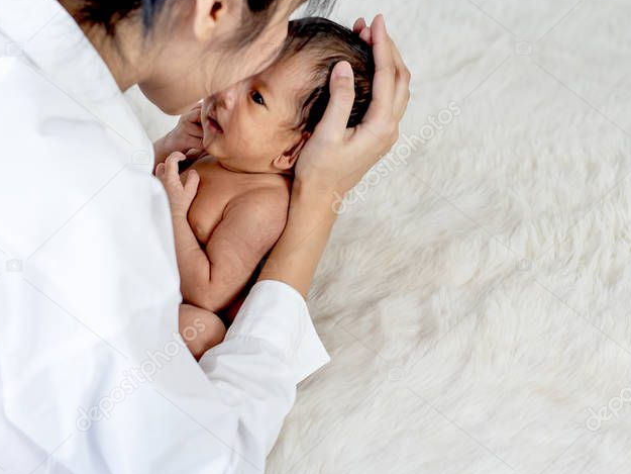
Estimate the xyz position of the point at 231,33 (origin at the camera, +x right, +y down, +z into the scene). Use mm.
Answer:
(-69, -167, 838)

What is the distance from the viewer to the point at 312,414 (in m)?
0.97

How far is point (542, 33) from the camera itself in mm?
1461

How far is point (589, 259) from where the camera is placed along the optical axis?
1.09m

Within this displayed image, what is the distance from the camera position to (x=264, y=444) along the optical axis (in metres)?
0.88

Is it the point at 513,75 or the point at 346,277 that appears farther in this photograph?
the point at 513,75

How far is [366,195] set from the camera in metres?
1.22

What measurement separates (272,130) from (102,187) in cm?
38

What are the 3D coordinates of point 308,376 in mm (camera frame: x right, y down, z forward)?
(-7, 137, 1010)

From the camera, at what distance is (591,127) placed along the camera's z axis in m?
1.28

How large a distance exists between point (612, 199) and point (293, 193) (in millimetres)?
368

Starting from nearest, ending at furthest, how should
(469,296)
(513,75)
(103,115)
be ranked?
(103,115) → (469,296) → (513,75)

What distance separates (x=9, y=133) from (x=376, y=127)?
0.43 m

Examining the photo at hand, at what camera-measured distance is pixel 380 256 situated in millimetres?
1129

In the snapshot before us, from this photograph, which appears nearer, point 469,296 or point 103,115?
point 103,115

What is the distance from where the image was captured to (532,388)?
98cm

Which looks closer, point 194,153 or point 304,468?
point 304,468

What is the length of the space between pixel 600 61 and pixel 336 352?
2.10 ft

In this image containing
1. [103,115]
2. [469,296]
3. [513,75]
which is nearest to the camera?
[103,115]

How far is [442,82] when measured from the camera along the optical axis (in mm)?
1373

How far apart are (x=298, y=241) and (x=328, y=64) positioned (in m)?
0.20

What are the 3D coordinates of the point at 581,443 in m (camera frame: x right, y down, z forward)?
(0.24, 0.19, 0.93)

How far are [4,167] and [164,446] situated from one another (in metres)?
0.24
